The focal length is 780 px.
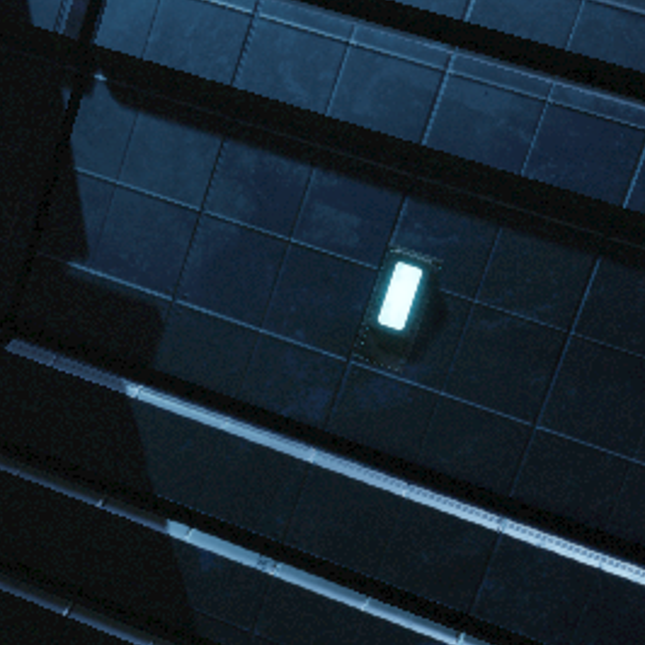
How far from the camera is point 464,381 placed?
19.6 ft

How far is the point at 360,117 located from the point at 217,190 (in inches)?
49.7

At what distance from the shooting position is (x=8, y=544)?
6.21 meters

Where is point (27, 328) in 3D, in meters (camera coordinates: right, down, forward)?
(-2.55, 0.07, 6.68)

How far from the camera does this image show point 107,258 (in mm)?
6377

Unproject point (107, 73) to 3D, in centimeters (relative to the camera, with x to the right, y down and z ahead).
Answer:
(-174, -198, 641)

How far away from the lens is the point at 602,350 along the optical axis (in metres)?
5.84

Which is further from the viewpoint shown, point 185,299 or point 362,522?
point 185,299

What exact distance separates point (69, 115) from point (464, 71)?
3196 millimetres

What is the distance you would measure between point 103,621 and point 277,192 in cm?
375

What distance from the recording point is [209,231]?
627cm

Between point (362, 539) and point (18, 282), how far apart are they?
11.7 feet

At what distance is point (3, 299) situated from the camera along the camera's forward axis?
649cm

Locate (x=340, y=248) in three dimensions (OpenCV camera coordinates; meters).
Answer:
(0.14, -0.56, 6.12)

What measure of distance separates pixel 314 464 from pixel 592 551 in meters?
2.17

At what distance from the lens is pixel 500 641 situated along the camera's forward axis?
19.3 ft

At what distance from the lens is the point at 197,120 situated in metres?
6.30

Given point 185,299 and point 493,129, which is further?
point 185,299

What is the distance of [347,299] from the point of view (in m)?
6.11

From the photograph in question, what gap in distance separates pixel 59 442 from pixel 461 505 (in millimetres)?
3229
